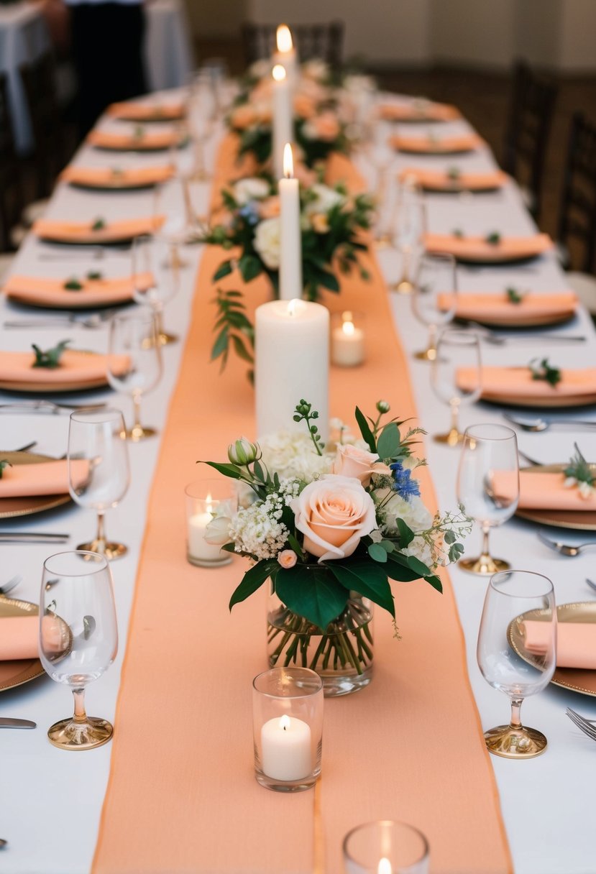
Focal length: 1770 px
### width check, the floral centerpiece @ (332, 539) vs 0.39 ft: is it wider
True or false?
true

### Compute the depth of the floral centerpiece @ (332, 539) in camera coordinates. Answer in feet. Digits only.
5.3

### Give me the width of the wine glass @ (78, 638), please. Answer in feet. Digits only.
0.2

### How much is the width of the clear glass vase @ (326, 647) in feet? Digits only.
0.3

